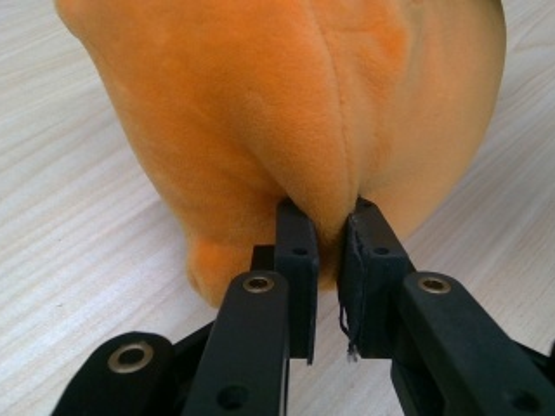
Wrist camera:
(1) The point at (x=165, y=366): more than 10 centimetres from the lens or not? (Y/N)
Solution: N
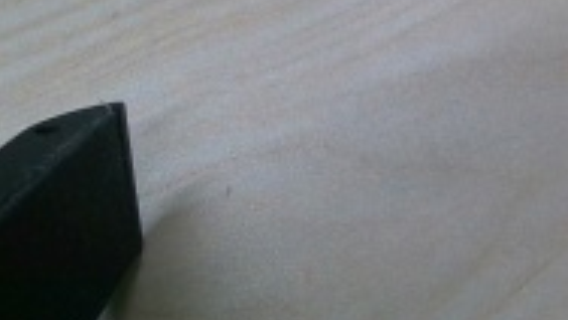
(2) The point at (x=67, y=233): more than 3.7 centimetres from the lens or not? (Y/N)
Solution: Y
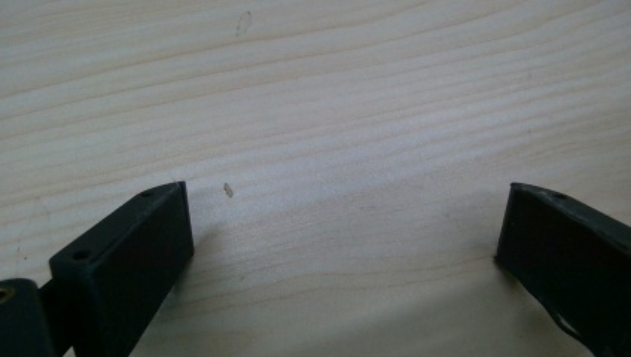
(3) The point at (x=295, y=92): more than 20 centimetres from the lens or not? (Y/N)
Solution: N
